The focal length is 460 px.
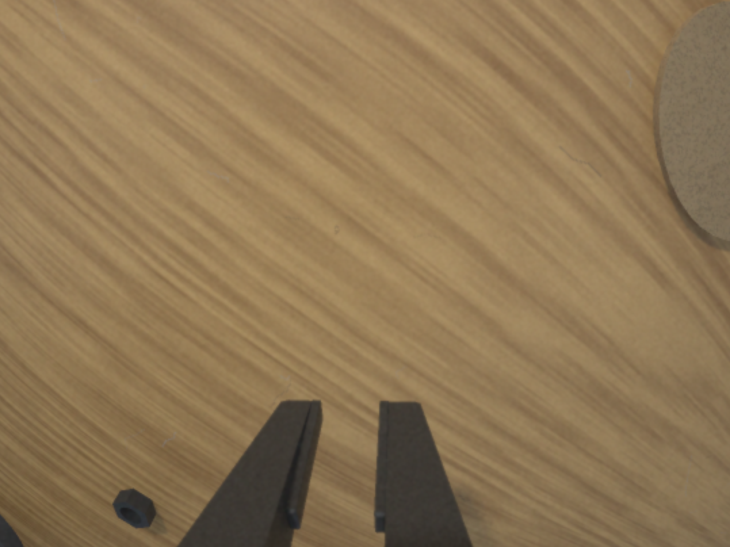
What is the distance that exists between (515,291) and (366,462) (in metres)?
0.090

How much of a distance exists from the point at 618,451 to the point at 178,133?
212 mm

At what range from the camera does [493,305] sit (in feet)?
0.478

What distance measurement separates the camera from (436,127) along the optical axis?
127mm

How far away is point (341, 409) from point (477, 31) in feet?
0.445

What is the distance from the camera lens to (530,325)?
14.8 centimetres

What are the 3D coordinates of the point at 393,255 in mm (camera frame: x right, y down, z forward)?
(9, -6, 141)

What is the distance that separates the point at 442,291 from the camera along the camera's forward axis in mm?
145

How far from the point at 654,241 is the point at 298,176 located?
0.121 meters

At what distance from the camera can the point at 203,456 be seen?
0.178m

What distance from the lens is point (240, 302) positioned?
150mm

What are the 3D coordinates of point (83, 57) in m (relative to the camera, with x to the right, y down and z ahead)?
(-0.097, -0.072, 0.123)

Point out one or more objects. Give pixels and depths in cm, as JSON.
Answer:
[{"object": "nut", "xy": [137, 504], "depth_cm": 18.6}]

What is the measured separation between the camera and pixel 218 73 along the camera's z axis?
0.407 ft

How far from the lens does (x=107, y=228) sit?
0.472 feet
